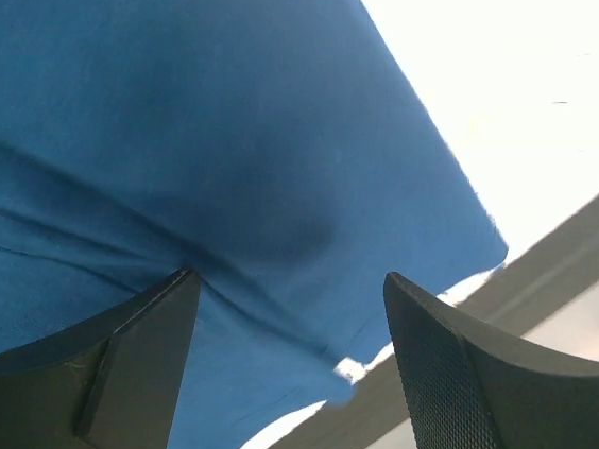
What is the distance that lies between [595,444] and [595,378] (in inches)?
0.44

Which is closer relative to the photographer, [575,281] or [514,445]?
[514,445]

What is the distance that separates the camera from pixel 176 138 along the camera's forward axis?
12.3 centimetres

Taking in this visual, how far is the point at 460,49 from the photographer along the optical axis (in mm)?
148

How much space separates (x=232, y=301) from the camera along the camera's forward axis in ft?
0.573

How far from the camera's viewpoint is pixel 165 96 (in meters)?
0.114

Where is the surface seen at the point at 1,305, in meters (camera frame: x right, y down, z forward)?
(-0.100, 0.027, 0.136)

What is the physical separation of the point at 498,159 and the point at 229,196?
129 mm

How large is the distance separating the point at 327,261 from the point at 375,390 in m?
0.175

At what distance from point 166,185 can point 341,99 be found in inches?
2.48

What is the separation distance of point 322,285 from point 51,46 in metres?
0.134

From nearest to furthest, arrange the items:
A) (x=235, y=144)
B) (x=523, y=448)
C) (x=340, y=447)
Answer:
1. (x=523, y=448)
2. (x=235, y=144)
3. (x=340, y=447)

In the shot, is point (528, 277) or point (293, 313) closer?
point (293, 313)

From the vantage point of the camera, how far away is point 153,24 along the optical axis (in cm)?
10.2

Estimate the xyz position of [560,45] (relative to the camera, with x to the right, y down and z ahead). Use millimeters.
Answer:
(102, -70, 164)

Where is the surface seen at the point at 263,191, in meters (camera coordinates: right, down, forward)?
(-0.013, -0.012, 0.147)

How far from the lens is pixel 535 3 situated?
14.7cm

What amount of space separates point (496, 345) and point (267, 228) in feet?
0.308

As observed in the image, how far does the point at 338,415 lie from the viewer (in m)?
0.316

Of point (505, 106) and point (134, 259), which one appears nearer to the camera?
point (134, 259)

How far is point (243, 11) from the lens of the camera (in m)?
0.108

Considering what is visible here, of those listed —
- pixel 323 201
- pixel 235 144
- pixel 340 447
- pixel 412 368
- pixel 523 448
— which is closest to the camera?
pixel 523 448

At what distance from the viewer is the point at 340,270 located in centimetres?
18.8
